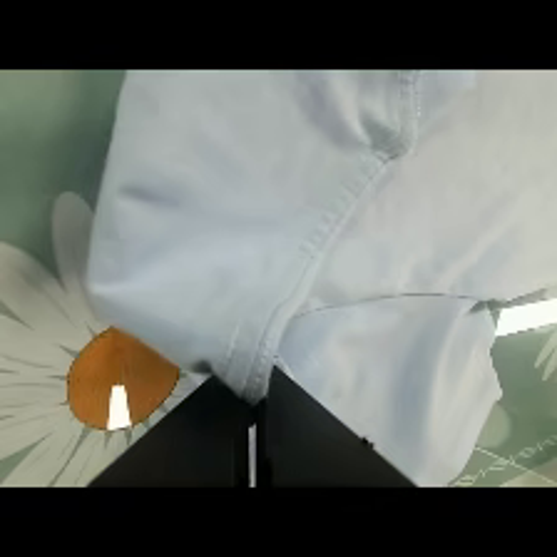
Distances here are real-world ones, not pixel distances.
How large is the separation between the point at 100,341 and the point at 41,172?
0.053 metres

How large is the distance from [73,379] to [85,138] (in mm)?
70

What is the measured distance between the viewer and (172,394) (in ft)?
0.655

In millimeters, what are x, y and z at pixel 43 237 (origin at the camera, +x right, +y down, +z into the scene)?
(-57, -13, 157)

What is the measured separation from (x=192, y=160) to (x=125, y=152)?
0.85 inches

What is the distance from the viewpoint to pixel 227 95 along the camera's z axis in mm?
178

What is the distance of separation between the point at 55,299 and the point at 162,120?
5.8 centimetres

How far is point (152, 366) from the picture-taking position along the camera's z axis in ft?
0.627

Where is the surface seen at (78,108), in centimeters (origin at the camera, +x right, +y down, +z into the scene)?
(-4.6, -4.6, 15.2)

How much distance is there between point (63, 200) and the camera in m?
0.157

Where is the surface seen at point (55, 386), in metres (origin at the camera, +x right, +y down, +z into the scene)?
(-0.059, 0.029, 0.174)

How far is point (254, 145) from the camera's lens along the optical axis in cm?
19.0

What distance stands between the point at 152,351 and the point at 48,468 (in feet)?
0.154

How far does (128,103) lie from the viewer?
159mm

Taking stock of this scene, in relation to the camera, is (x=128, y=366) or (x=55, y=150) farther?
(x=128, y=366)

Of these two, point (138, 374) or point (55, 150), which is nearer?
point (55, 150)

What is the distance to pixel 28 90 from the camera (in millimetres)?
144

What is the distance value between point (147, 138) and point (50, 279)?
0.047 m

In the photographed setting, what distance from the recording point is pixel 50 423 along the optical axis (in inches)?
6.97

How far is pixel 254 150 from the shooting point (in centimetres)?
19.1
